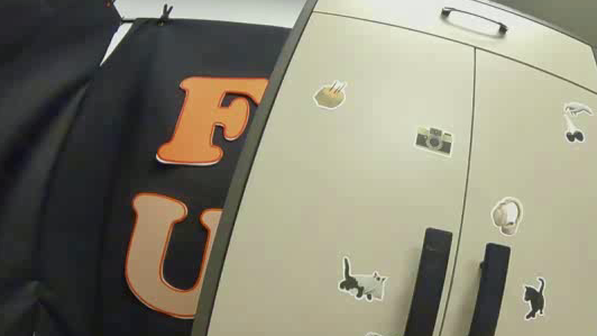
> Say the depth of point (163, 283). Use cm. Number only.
84.2
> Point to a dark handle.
(501, 29)
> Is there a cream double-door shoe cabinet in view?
Yep
